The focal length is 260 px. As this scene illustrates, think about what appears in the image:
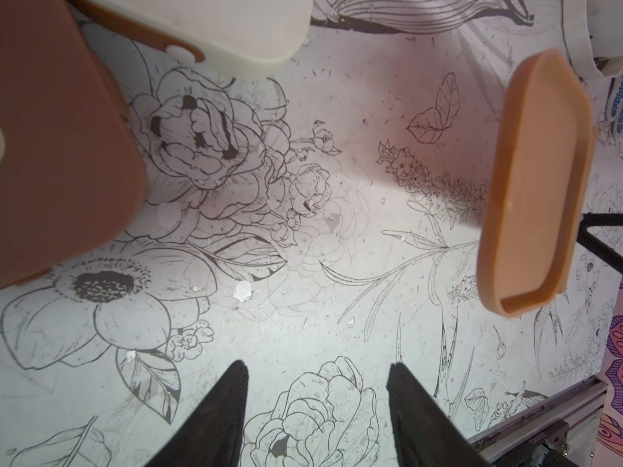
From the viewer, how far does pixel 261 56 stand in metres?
0.12

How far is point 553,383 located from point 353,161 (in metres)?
0.49

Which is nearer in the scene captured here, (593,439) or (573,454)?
(573,454)

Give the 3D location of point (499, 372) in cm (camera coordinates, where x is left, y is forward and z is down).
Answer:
(-23.0, 31.4, 15.9)

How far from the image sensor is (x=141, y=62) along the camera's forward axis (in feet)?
0.40

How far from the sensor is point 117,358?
0.451 feet

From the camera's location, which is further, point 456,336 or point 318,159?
point 456,336

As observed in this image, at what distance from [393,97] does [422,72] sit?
0.03m

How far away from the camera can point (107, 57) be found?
0.388ft

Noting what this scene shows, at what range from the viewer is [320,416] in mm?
200

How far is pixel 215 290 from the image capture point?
15.3cm

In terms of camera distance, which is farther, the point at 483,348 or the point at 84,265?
the point at 483,348

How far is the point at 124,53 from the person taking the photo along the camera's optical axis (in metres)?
0.12

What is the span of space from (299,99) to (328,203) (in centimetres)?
6.3

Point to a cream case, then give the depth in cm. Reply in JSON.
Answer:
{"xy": [221, 35], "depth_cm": 11.4}

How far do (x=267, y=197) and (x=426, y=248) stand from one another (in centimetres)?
14.4

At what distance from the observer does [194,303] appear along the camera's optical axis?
149mm

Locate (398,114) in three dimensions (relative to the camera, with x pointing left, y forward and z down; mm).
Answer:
(-64, 188, -82)

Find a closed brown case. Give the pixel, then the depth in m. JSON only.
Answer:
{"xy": [39, 162], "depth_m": 0.094}
